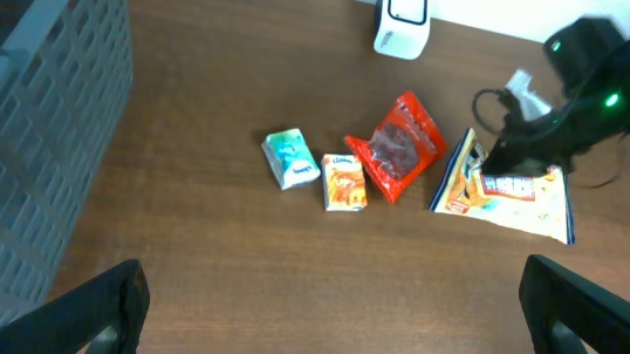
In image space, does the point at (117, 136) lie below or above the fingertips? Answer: above
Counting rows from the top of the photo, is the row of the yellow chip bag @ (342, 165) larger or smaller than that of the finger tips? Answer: smaller
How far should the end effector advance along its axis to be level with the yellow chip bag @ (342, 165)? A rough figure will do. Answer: 0.38 metres
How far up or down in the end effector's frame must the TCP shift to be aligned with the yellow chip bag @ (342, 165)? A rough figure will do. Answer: down 0.18 metres
